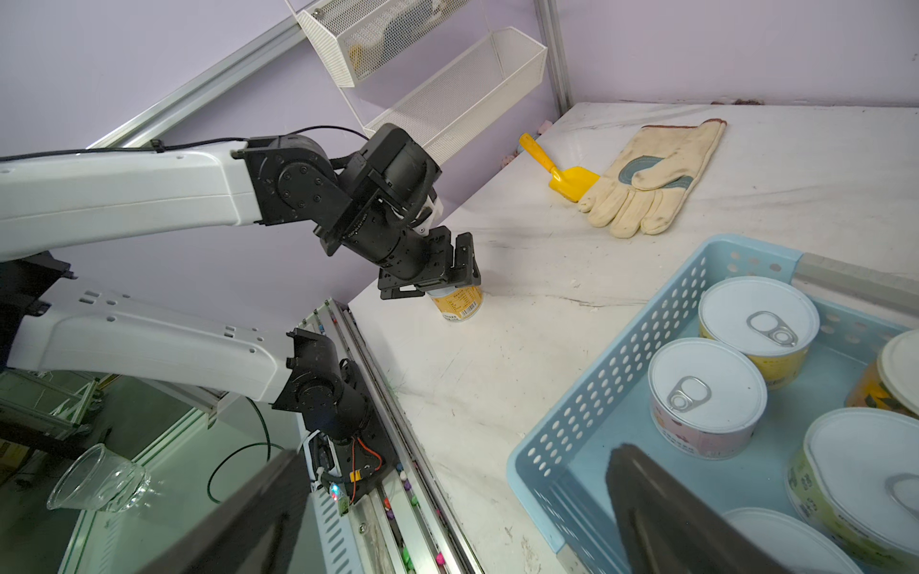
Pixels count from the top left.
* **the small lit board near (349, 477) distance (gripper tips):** 373 millimetres
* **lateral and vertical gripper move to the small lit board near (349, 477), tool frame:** 132 millimetres to the left, 292 millimetres down
